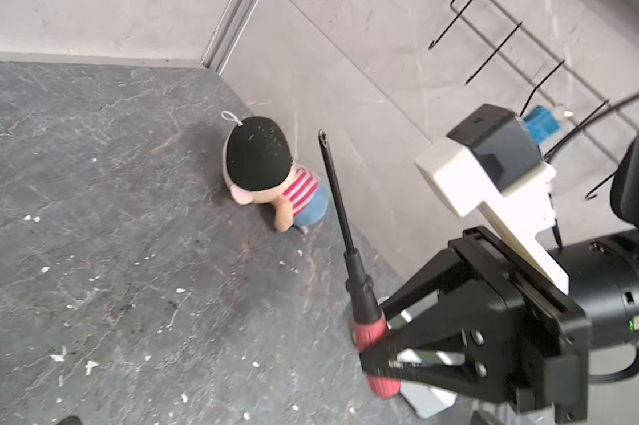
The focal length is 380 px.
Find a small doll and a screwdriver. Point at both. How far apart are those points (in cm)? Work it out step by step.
Small doll: pixel (264, 177), depth ≈ 51.1 cm
Screwdriver: pixel (371, 327), depth ≈ 22.6 cm
Difference in the image plane ≈ 13.6 cm
Depth difference = 51.1 − 22.6 = 28.5 cm
Total distance = √(difference in the image plane² + depth difference²) = √(13.6² + 28.5²) = 31.6 cm
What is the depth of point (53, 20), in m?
0.506
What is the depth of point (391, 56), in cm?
65.2
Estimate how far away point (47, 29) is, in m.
0.507
